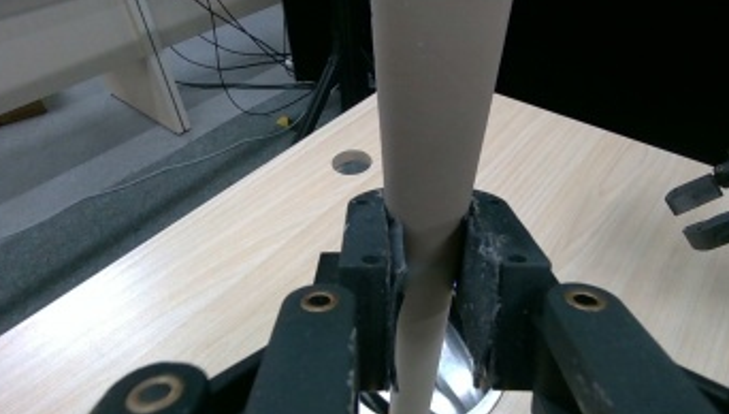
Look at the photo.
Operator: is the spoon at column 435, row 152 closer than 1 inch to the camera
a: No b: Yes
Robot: a: No
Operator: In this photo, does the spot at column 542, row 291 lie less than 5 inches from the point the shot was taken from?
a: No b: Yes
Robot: b: Yes
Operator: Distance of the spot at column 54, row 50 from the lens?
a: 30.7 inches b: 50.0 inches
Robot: b: 50.0 inches
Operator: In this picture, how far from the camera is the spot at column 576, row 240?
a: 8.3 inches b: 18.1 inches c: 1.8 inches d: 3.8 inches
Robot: b: 18.1 inches
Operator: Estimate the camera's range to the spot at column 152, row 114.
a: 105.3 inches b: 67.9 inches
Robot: b: 67.9 inches
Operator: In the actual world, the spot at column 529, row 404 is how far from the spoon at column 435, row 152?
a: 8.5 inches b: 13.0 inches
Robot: b: 13.0 inches
